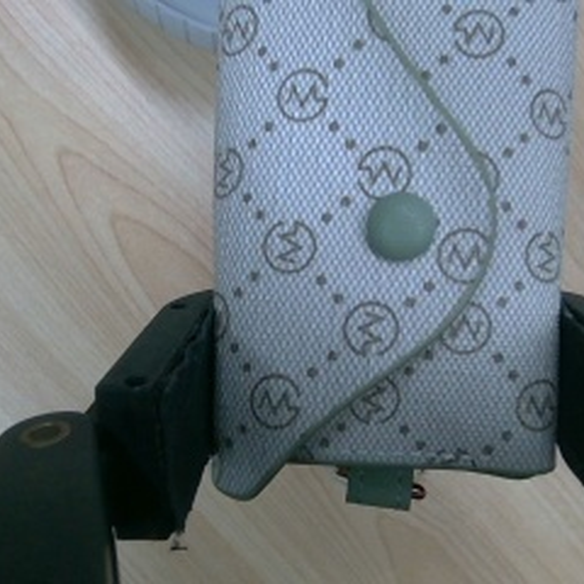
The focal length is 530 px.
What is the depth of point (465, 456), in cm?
8.5
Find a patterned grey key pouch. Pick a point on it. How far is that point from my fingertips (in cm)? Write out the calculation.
Where the fingertips would meet: at (376, 322), depth ≈ 11.2 cm
Patterned grey key pouch: at (395, 100), depth ≈ 8.0 cm
Ahead = object depth − fingertip depth = 8.0 − 11.2 = -3.2 cm
Right of the fingertips ≈ 0.0 cm
Down from the fingertips ≈ -3.5 cm
Straight-line distance = √(ahead² + right² + down²) = √((-3.2)² + 0.0² + (-3.5)²) = 4.7 cm
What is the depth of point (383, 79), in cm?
8.0
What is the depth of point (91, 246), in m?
0.18
